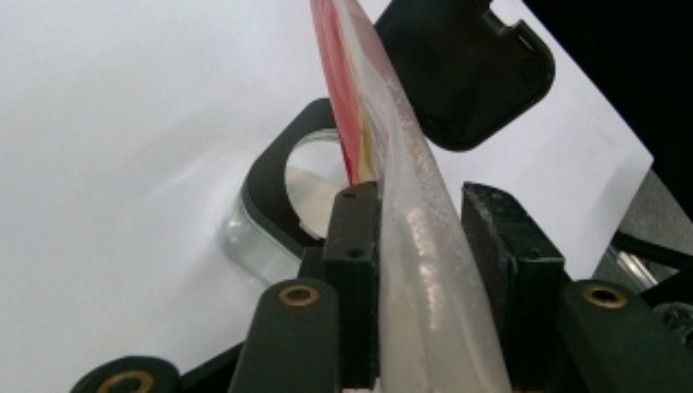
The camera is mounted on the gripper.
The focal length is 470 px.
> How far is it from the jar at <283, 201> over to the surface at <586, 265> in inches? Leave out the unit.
11.3
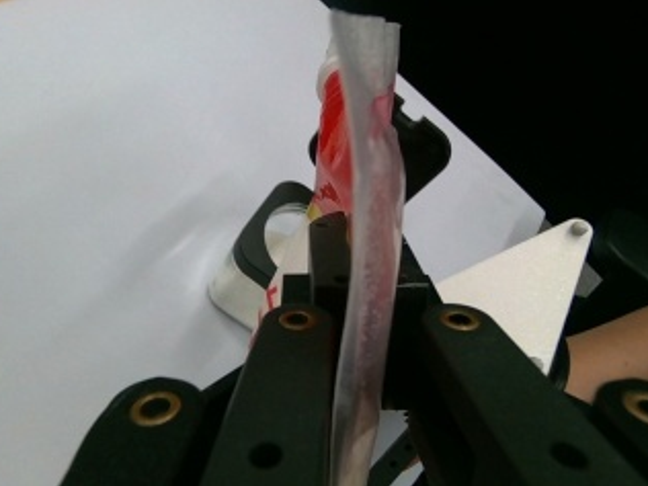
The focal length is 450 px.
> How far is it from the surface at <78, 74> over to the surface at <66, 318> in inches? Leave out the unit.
7.8
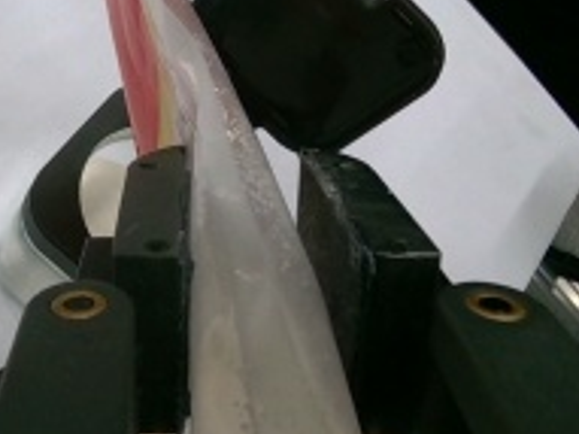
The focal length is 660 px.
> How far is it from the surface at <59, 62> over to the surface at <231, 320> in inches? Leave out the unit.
10.2
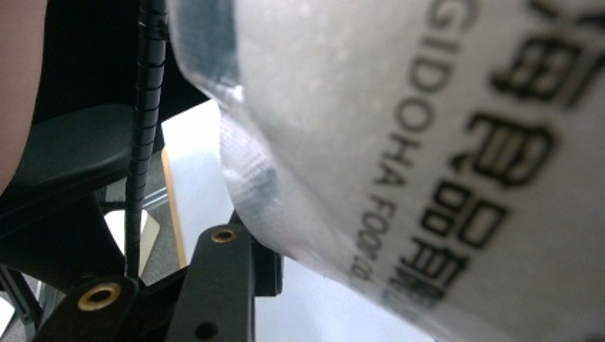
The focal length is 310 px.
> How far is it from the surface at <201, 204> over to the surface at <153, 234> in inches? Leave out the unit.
40.7
